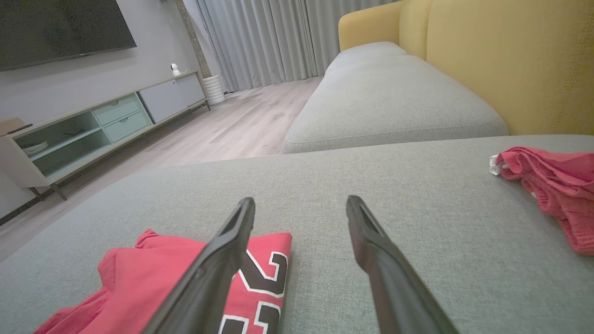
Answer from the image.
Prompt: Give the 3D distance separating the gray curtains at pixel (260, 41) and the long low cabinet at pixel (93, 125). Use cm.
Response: That's roughly 259.9 cm.

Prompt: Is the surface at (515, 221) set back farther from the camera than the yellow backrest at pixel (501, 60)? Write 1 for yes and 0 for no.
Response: 0

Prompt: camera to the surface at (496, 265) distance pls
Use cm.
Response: The surface at (496, 265) sits about 18.2 cm away.

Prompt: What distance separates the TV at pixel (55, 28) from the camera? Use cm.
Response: The depth is 160.9 cm.

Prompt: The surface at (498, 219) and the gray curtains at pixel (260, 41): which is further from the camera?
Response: The more distant is the gray curtains at pixel (260, 41).

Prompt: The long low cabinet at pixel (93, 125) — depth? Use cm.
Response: I'd estimate 180.4 cm.

